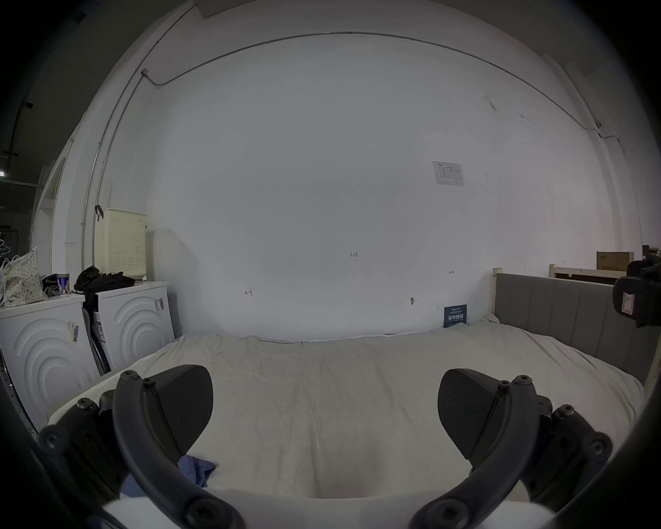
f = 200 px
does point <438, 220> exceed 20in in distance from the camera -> yep
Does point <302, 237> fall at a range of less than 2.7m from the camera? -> yep
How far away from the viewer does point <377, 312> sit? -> Roughly 1137mm.
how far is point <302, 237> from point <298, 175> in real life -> About 387mm, straight-line.
